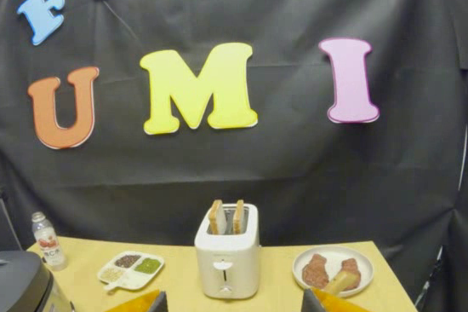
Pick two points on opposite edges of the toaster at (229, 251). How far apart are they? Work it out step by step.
Real size: about 12.8 cm
Edges: (196, 251), (259, 251)
Apparent size = 259 - 196 = 63 px
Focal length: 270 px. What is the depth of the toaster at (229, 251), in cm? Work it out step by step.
Distance = focal length * real size / apparent size = 270 * 12.8 / 63 = 54.9 cm
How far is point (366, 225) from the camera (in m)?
0.864
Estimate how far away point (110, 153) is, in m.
0.857
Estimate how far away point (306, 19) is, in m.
0.701
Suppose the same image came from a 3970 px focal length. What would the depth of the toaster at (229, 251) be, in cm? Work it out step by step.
Distance = focal length * real size / apparent size = 3970 * 12.8 / 63 = 806.6 cm
